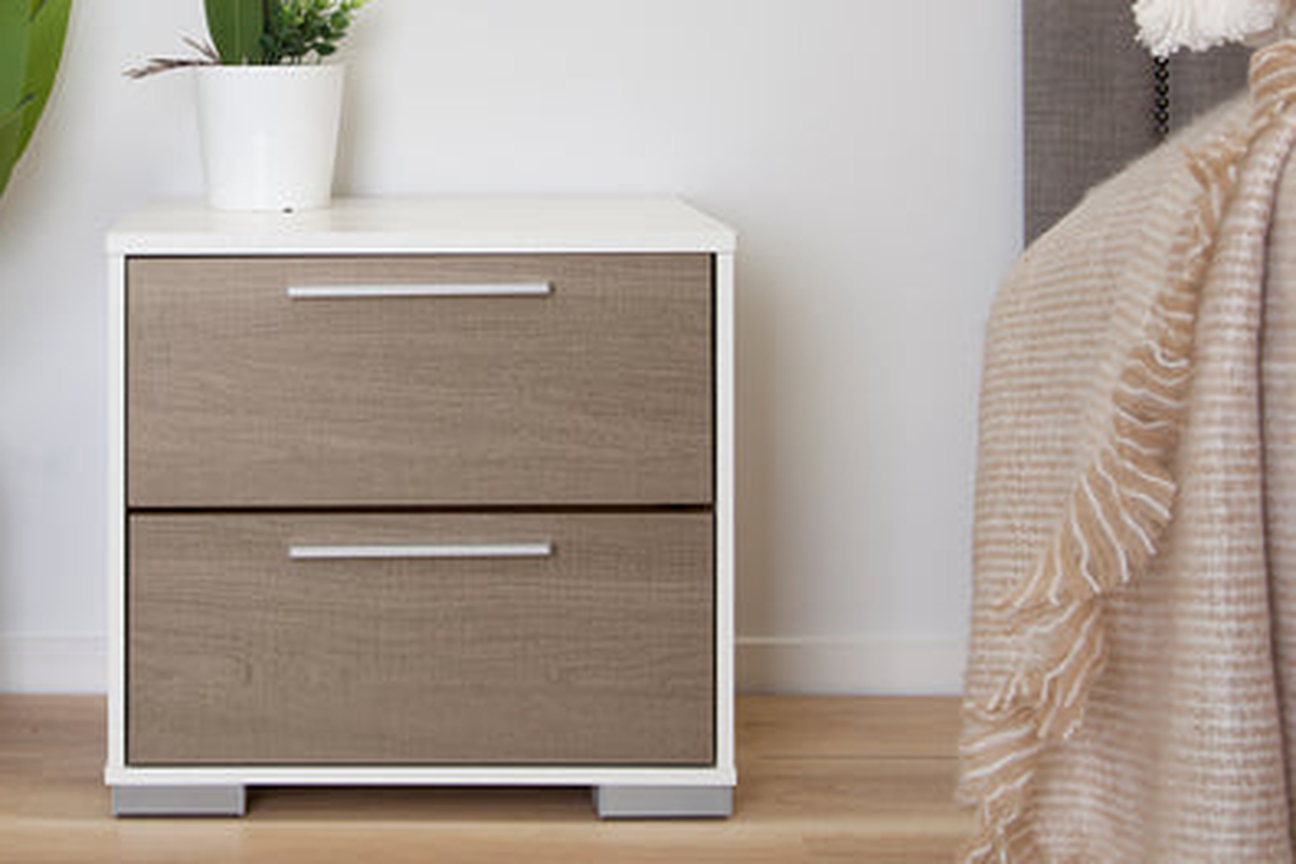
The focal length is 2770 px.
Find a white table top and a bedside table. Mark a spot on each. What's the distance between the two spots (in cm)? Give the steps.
White table top: at (436, 224), depth ≈ 217.8 cm
Bedside table: at (420, 502), depth ≈ 212.1 cm
Gap in the image plane ≈ 21.2 cm
Depth gap = 217.8 − 212.1 = 5.7 cm
Total distance = √(gap in the image plane² + depth gap²) = √(21.2² + 5.7²) = 22.0 cm
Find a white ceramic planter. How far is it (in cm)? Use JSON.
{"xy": [270, 135], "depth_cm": 226.8}
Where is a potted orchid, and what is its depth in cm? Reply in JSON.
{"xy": [306, 11], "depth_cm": 233.1}
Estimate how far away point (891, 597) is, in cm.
243.6
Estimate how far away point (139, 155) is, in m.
2.44
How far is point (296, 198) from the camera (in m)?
2.28
